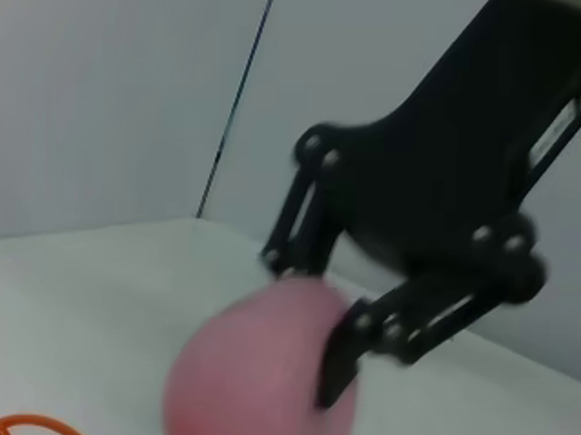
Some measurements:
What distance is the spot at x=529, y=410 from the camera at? 71.4 centimeters
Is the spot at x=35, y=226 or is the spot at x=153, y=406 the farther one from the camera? the spot at x=35, y=226
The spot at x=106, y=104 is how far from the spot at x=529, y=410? 34.0 centimeters
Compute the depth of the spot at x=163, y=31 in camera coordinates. 77.4 centimeters
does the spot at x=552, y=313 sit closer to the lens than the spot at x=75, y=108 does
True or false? false
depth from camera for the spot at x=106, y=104 74.4 centimeters
